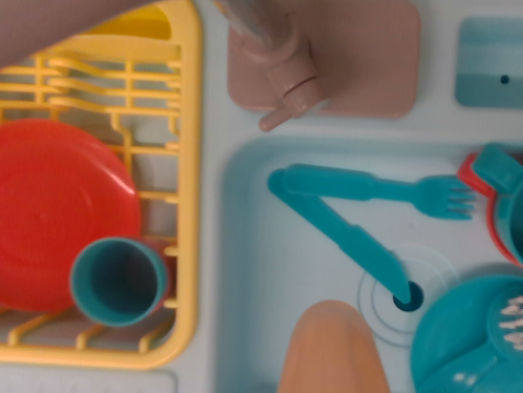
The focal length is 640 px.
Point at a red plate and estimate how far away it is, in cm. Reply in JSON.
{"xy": [68, 195], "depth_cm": 34.8}
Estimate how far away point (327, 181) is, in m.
0.362
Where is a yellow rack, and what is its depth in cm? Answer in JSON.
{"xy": [127, 75], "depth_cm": 33.8}
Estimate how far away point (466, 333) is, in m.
0.359
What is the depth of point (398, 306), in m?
0.374
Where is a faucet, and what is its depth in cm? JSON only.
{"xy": [36, 18], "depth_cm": 13.7}
